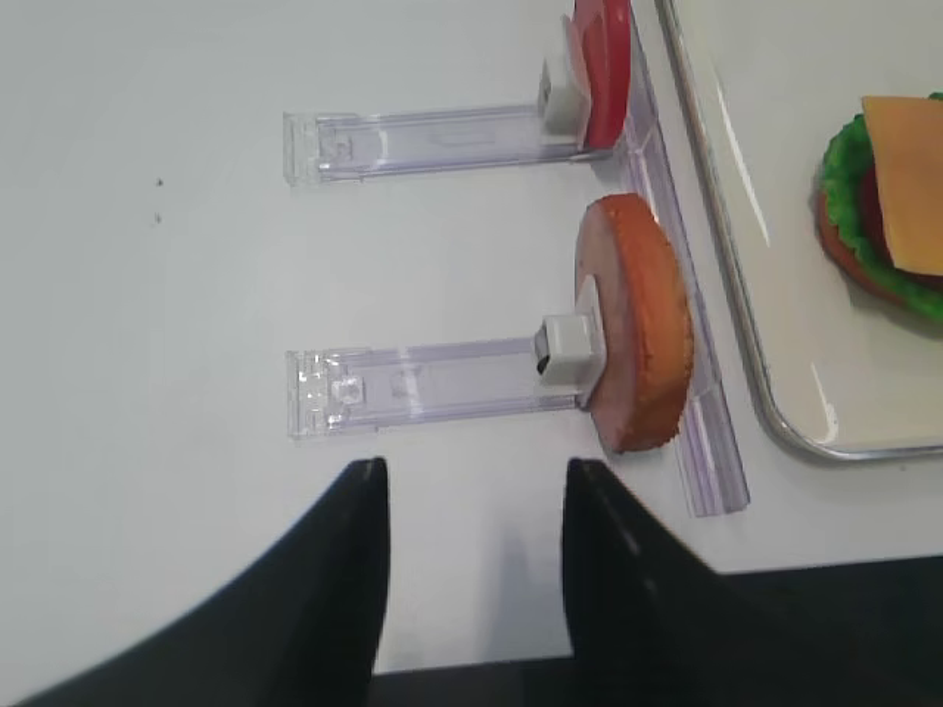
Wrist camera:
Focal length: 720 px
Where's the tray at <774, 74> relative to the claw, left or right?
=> Looks like right.
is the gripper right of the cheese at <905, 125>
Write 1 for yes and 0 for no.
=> 0
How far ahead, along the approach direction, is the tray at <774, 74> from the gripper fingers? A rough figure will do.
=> Roughly 30 cm ahead of the tips.
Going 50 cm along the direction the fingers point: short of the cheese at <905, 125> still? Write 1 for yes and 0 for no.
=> 0
